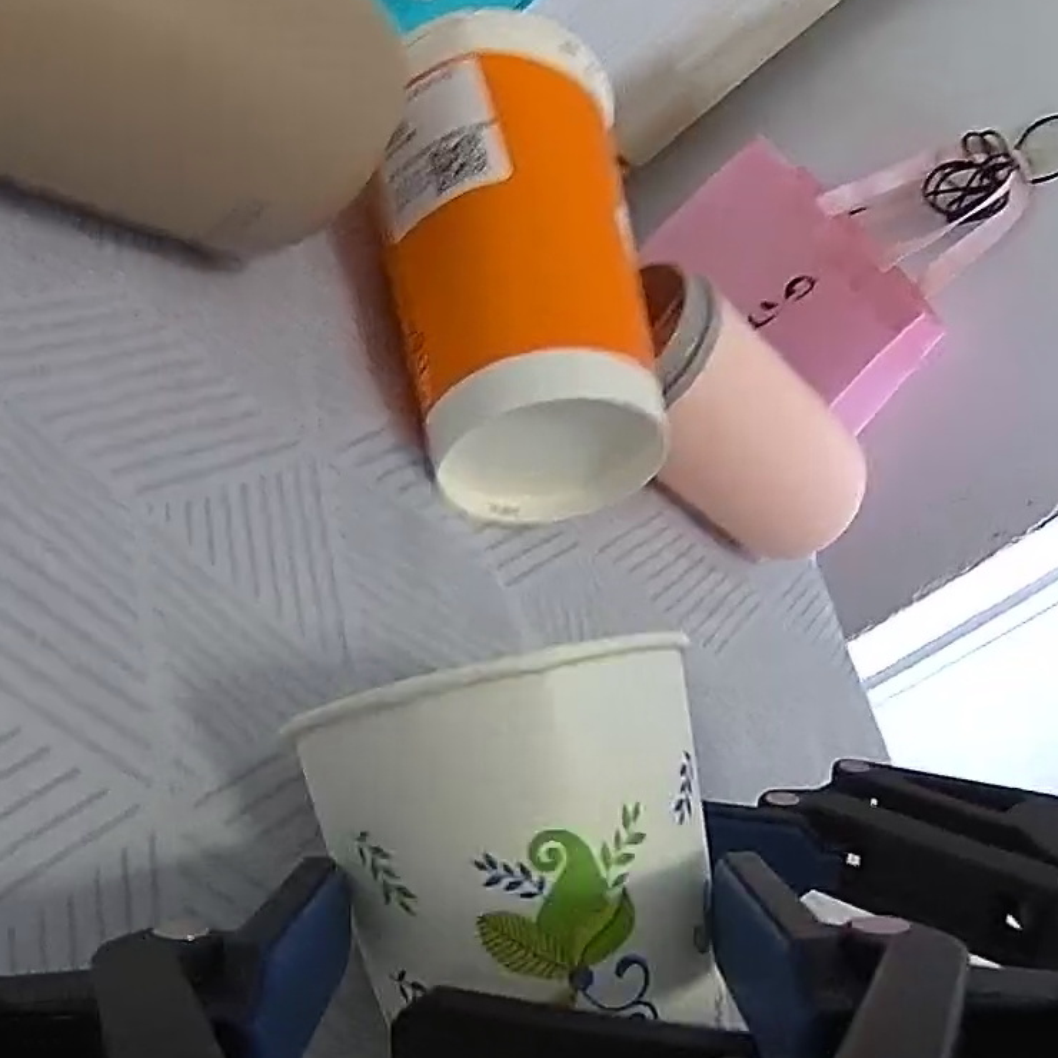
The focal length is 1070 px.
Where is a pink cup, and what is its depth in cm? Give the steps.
Location: (767, 462)
Edges: (659, 482), (782, 360)
Size in pixels = √((782 - 659)² + (482 - 360)²) = 173 px
Physical size ≈ 5.9 cm
Distance from the camera = focal length × physical size / size in pixels = 1070 × 5.9 / 173 = 36.5 cm
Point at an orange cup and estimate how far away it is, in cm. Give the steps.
Location: (505, 218)
Edges: (391, 287), (632, 245)
Size in pixels = √((632 - 391)² + (287 - 245)²) = 245 px
Physical size ≈ 6.4 cm
Distance from the camera = focal length × physical size / size in pixels = 1070 × 6.4 / 245 = 28.0 cm
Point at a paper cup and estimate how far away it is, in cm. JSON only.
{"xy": [505, 811], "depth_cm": 13.9}
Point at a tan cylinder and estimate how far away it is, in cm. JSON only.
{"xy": [116, 49], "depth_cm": 17.4}
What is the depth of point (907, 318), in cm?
86.5
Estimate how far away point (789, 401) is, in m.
0.348
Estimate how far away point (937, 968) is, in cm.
9.4
